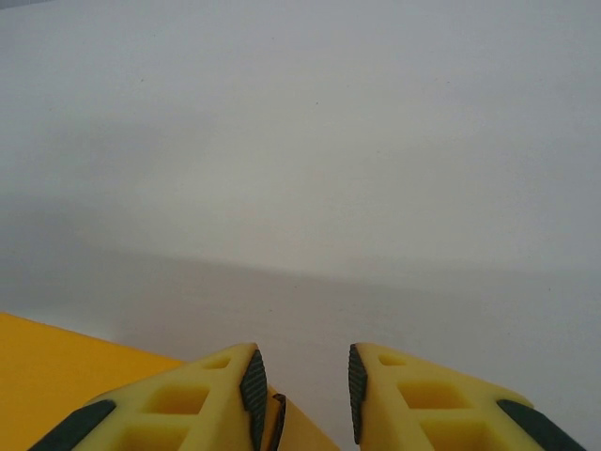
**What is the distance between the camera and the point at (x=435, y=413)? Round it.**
About 6 cm.

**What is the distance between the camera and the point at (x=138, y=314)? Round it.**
About 22 cm.

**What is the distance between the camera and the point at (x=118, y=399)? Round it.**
About 7 cm.

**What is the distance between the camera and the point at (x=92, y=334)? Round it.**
About 22 cm.

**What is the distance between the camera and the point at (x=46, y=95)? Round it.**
About 38 cm.

